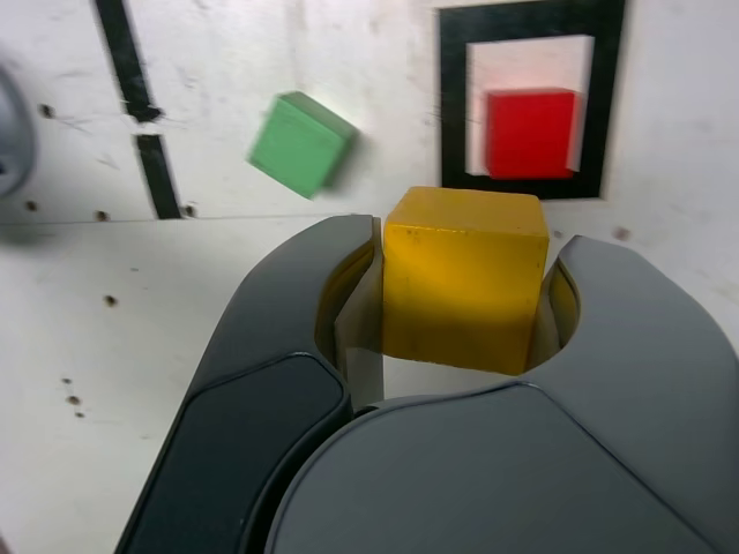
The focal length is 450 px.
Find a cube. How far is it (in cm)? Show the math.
Pixel: (464, 277)
Edge pixels: (384, 267), (541, 287)
Span in pixels = √((541 - 384)² + (287 - 267)²) = 158 px
Physical span ≈ 3.5 cm
Distance from the camera = focal length × physical span / span in pixels = 450 × 3.5 / 158 = 10.0 cm
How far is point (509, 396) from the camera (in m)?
0.06
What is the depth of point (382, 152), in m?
0.27
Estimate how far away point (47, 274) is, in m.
0.33
